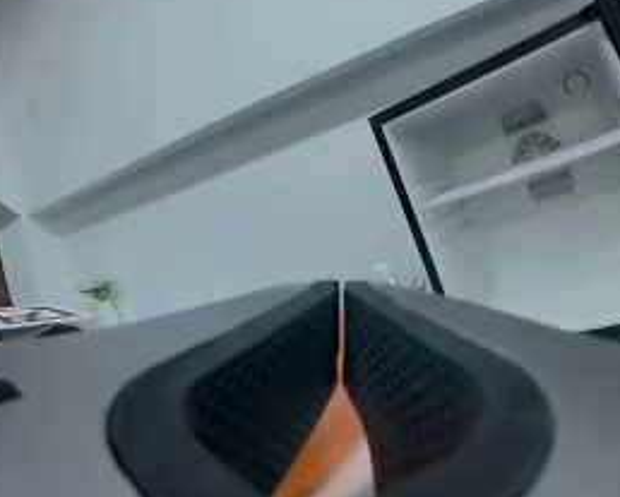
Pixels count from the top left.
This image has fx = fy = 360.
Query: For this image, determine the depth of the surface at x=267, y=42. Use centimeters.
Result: 103.0cm
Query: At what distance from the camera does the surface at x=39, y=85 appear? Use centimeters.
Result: 153.0cm
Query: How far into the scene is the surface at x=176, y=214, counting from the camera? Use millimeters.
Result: 1498mm
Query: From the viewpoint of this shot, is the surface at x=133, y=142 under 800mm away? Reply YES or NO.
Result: NO
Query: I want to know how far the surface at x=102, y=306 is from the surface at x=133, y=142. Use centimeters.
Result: 86.4cm
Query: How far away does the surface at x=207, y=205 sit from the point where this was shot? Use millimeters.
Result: 1427mm
